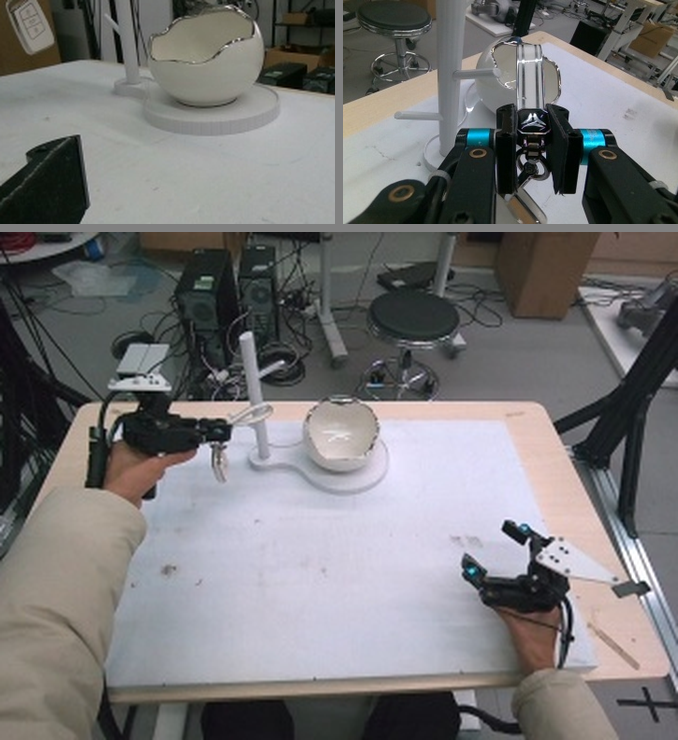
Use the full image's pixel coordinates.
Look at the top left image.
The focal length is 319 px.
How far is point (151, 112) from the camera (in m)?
0.36
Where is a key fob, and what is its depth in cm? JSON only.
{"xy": [30, 25], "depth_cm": 35.4}
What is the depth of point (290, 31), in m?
2.96
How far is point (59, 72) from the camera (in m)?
0.63
